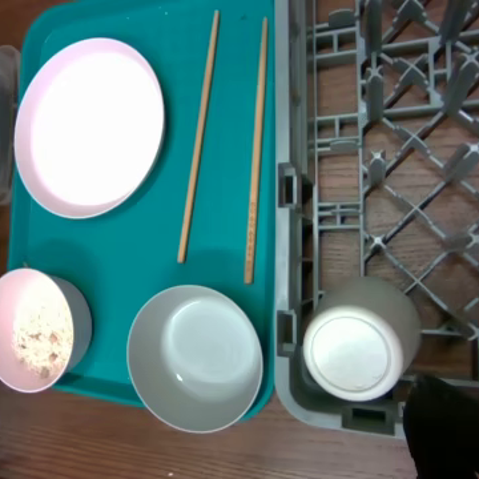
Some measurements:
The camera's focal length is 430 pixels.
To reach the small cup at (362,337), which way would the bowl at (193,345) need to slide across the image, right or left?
Right.
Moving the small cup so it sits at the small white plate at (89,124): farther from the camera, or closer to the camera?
Farther.
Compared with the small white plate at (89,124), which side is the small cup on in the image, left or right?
Right.
